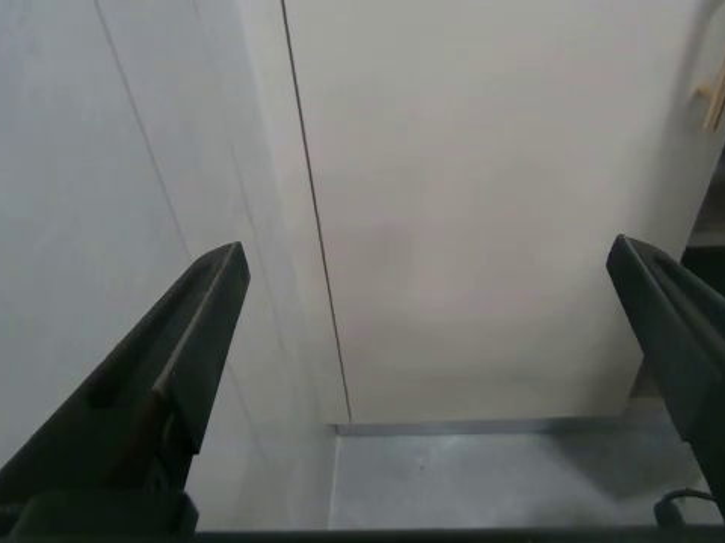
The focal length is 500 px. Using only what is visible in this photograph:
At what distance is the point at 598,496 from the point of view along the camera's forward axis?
0.707 m

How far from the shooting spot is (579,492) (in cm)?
71.3

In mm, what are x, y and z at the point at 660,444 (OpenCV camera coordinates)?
(478, 277, 753)

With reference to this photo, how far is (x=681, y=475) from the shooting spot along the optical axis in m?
0.717

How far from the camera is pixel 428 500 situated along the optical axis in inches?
28.45

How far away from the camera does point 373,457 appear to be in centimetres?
76.6

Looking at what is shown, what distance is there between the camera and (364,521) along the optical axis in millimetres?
718

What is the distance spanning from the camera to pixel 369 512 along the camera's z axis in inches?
28.19

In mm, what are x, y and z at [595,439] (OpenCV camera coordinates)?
(376, 271, 766)

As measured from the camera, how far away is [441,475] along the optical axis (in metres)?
0.743

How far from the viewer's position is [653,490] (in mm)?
708
